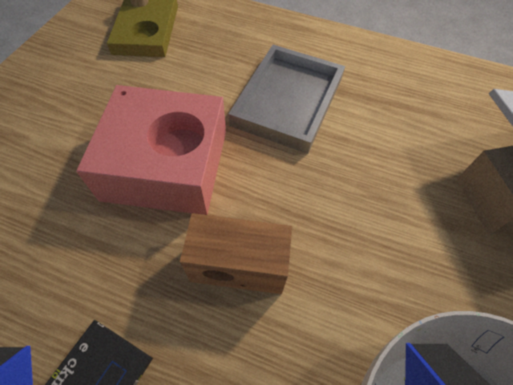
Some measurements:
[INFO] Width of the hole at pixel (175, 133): 1.6 inches
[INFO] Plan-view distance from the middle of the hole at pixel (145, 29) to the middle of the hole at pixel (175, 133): 6.4 inches
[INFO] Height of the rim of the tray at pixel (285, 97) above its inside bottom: 0.4 inches
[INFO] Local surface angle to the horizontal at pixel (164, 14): 0°
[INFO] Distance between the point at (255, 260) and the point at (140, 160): 4.0 inches
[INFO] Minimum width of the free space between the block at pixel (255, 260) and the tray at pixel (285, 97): 3.4 inches
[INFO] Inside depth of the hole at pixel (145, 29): 0.4 inches
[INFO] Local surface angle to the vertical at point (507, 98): 73°
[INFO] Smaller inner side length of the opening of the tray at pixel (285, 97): 2.4 inches
